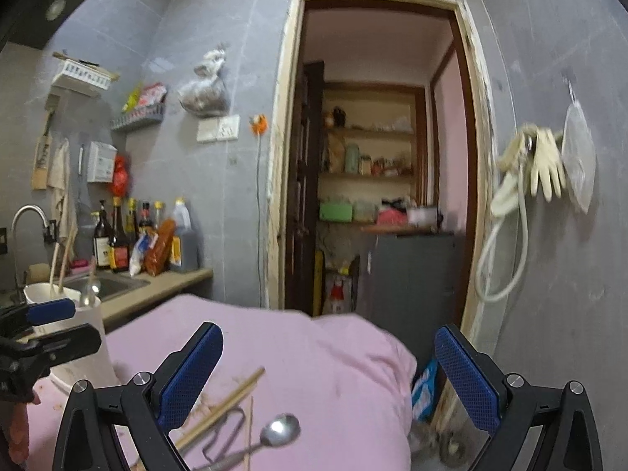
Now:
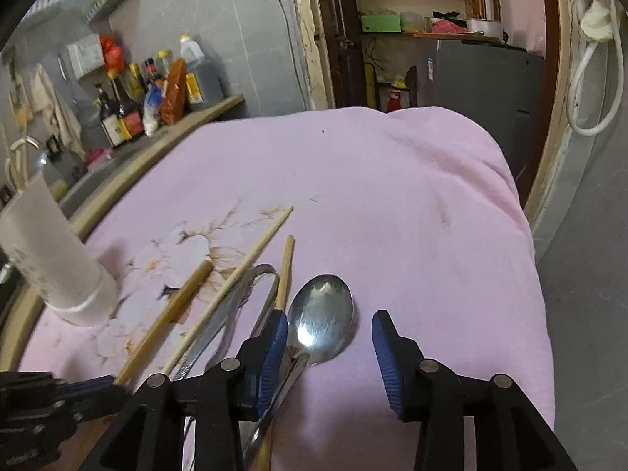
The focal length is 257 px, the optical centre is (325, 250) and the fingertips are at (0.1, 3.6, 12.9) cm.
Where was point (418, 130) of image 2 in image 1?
[335, 337]
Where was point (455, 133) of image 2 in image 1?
[360, 337]
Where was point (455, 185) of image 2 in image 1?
[352, 374]
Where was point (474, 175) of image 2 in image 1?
[365, 368]
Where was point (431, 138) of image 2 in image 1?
[342, 344]
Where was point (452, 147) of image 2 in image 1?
[354, 349]
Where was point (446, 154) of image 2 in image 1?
[350, 353]
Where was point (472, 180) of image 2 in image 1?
[364, 370]
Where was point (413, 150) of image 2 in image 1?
[329, 350]
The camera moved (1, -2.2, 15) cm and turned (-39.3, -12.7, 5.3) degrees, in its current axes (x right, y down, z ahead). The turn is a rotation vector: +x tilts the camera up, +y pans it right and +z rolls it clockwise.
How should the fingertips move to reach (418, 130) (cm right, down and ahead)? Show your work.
Same point in image 1: (335, 337)
Lens distortion: too large to triangulate
Estimated depth ≈ 24.4 cm
Right of the camera ≈ 10.0 cm
Down from the camera ≈ -13.1 cm
From the fingertips = (right, down, depth) - fingertips = (10.0, -13.1, 24.4) - (0.1, 3.6, 12.9) = (9.9, -16.7, 11.5) cm
Between the fingers? no
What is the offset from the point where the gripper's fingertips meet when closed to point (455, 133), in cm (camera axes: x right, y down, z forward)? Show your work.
Same point in image 1: (360, 337)
Lens distortion: too large to triangulate
Estimated depth ≈ 22.5 cm
Right of the camera ≈ 13.6 cm
Down from the camera ≈ -12.3 cm
From the fingertips = (right, down, depth) - fingertips = (13.6, -12.3, 22.5) - (0.1, 3.6, 12.9) = (13.5, -15.9, 9.6) cm
Between the fingers? no
